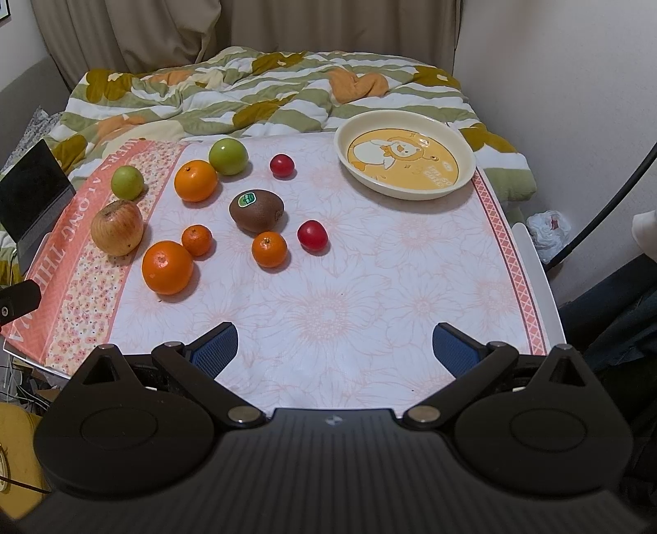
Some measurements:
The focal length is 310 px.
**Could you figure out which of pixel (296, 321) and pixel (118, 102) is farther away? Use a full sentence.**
Comparing pixel (296, 321) with pixel (118, 102), the object at greater depth is pixel (118, 102).

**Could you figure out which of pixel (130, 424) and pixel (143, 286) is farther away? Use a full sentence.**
Comparing pixel (130, 424) with pixel (143, 286), the object at greater depth is pixel (143, 286).

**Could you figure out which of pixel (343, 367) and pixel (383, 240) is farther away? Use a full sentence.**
Comparing pixel (343, 367) with pixel (383, 240), the object at greater depth is pixel (383, 240).

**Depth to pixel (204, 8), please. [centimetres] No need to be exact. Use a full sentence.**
Looking through the camera, pixel (204, 8) is about 92 cm away.

